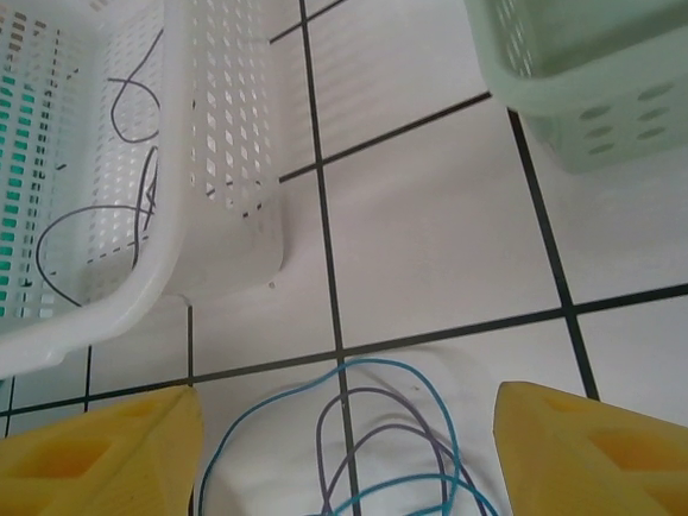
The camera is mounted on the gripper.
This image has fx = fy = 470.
### For the pale green basket at <597, 37>, what's the left/right correction for the gripper, in metres?
0.103 right

### Q: in the gripper frame, how should the end effector translate to align with the white basket at <58, 19>, in metres?
0.240 left, 0.060 up

### How much approach distance remains between the fingertips and the white basket at <58, 19>, in metres? Digits only.
0.366

### Approach-axis distance from fingertips to the pale green basket at <597, 37>, please. I need it in metres. Digits only.
0.137

